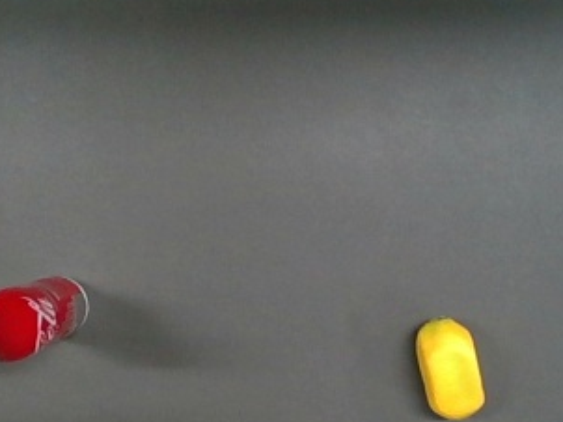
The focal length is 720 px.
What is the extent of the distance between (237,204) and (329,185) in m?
0.08

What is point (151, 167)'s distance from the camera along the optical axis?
23.70 inches

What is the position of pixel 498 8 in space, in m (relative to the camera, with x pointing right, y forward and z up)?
(0.175, 0.601, 0.162)

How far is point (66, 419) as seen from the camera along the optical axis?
23.65 inches

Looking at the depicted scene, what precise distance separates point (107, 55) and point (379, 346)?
1.089 ft

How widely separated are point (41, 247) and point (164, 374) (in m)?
0.15

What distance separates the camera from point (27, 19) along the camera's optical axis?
60.4 centimetres

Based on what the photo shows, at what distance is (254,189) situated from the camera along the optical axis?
1.972 feet

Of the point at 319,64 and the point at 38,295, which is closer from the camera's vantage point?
the point at 38,295

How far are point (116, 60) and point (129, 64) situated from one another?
11 mm

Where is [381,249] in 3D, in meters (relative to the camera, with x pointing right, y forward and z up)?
(0.082, 0.600, -0.032)

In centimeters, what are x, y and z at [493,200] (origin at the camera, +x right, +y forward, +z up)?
(17.3, 60.0, 0.8)

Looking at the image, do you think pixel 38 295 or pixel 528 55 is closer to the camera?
pixel 38 295

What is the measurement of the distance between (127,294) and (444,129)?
29.6 centimetres

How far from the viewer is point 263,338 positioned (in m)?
0.60

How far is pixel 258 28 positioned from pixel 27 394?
14.42 inches

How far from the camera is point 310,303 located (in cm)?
60.0

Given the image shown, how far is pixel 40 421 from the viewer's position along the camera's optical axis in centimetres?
60.1

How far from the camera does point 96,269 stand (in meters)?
0.60

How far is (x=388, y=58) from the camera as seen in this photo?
0.60 meters

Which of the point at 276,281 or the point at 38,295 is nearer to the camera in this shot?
the point at 38,295
